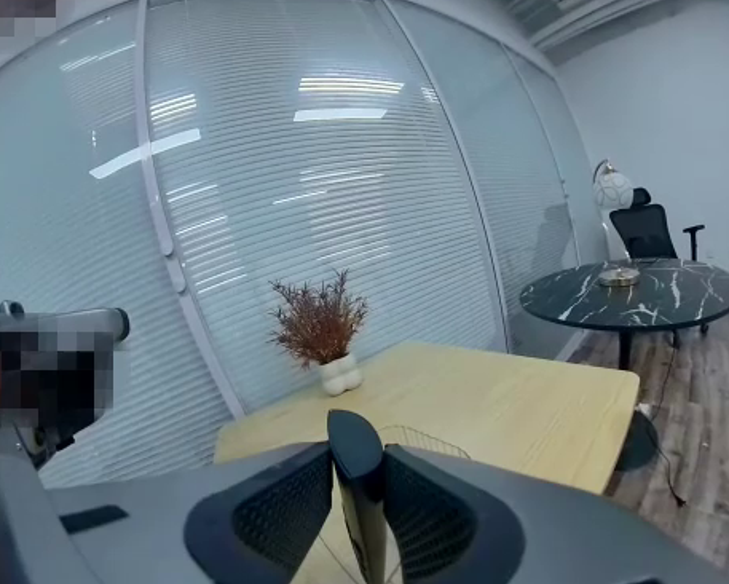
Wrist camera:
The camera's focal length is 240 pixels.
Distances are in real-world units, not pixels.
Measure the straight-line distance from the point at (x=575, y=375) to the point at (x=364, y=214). It comes to 67.5 centimetres.
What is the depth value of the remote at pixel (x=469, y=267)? This image doesn't seem to have a remote in it.
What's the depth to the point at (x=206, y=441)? Roughly 51.6 centimetres.
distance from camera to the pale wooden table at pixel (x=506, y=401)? That's 31.5 centimetres.
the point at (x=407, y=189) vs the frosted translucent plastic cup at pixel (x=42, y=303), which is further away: The camera can't see the frosted translucent plastic cup from here.
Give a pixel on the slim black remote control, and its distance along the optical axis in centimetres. I can't spot any slim black remote control.
